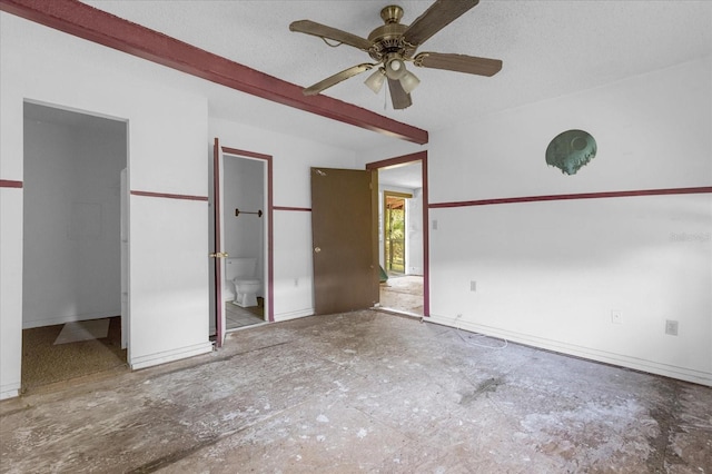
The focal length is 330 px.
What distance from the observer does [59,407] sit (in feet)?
7.06

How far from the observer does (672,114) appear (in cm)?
260

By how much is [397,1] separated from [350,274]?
349cm

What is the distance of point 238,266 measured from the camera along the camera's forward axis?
5320 mm

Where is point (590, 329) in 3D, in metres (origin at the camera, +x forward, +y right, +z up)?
(3.00, 2.12, -0.84)

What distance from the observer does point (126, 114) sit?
272cm

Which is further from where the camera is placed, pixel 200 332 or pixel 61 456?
pixel 200 332

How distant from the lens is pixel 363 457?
5.56ft

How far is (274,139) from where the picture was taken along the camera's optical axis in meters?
4.22

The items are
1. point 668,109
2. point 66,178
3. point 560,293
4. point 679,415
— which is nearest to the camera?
point 679,415

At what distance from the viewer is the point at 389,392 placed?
2.37 metres

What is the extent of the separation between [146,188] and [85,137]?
8.00 feet

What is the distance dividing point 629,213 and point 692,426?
5.23 feet

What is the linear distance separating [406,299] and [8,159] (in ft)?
16.0

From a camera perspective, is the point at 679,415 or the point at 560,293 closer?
the point at 679,415

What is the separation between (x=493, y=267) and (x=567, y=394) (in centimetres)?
153

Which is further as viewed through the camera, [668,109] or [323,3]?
[668,109]

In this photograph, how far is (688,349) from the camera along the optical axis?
100 inches

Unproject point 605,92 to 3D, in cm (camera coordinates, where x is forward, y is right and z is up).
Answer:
(289, 218, 126)

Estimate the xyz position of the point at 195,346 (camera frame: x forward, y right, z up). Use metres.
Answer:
(3.07, -1.49, -1.01)

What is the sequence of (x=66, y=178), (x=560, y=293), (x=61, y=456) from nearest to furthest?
(x=61, y=456), (x=560, y=293), (x=66, y=178)

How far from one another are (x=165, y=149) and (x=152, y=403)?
2024mm

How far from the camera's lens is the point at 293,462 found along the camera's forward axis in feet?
5.44
